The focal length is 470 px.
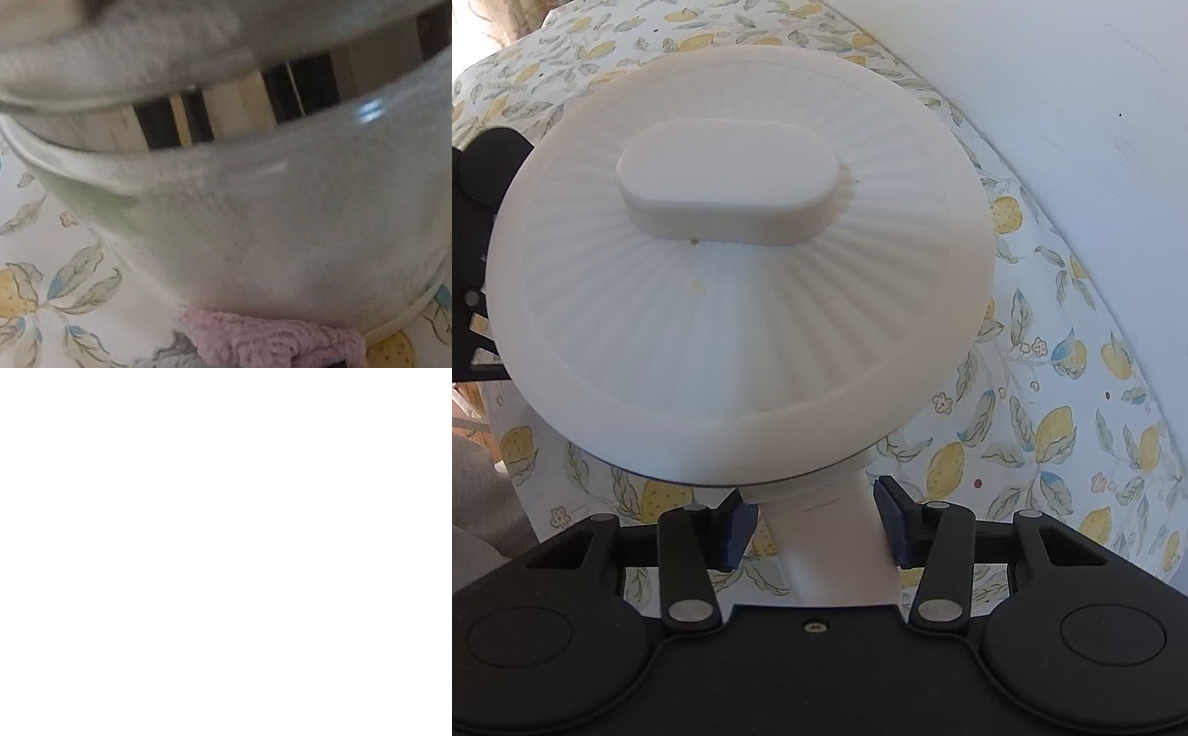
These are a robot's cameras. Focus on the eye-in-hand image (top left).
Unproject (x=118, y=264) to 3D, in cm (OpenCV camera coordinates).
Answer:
(-5.6, 4.0, 23.5)

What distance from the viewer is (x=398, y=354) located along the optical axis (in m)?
0.166

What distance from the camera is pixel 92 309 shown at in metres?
0.223

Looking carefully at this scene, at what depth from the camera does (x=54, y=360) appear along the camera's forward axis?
0.692 feet

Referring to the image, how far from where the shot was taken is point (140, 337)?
0.675ft

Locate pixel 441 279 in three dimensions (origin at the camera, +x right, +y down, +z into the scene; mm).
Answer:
(90, 39, 178)

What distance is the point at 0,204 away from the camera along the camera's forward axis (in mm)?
293

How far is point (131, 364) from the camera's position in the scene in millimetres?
199

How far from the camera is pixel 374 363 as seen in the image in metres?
0.168

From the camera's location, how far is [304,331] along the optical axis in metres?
0.122

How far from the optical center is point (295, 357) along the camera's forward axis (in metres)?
0.119
